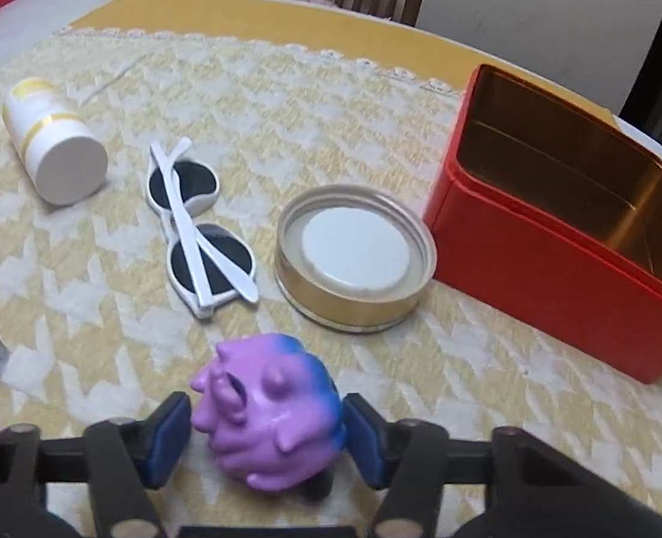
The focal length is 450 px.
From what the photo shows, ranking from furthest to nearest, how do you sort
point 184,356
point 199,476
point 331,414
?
point 184,356 → point 199,476 → point 331,414

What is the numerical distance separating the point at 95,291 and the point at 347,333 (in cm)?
12.3

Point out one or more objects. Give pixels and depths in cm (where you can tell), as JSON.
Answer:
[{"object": "open red tin", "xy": [574, 222]}, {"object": "gold jar lid", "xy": [354, 257], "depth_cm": 21.1}]

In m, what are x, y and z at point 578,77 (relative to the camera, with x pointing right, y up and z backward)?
(0.745, 0.565, -1.093)

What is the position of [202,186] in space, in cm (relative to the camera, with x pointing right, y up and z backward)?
(-7.2, 4.8, -24.7)

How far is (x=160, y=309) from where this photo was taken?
0.196 meters

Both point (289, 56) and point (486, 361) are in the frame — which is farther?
point (289, 56)

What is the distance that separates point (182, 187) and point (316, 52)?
0.247 metres

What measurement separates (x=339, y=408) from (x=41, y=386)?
130 mm

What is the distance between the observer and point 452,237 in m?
0.219

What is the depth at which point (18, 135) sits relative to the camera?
21.4cm

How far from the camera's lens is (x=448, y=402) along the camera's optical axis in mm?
192

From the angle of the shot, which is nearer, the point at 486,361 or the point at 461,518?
the point at 461,518

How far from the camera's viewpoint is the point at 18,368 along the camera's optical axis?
0.524 ft

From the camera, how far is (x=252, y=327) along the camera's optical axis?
199 mm

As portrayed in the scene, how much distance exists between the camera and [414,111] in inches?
14.26

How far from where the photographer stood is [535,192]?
1.063 ft

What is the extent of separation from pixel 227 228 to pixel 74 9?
0.501 m
